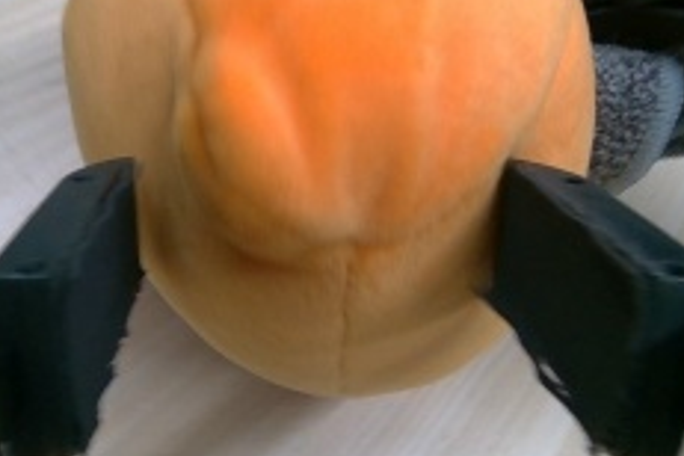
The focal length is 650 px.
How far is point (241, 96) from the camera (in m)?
0.088
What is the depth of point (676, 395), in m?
0.069
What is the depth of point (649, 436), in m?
0.071
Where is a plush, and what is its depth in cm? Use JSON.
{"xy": [330, 87], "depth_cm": 9.7}
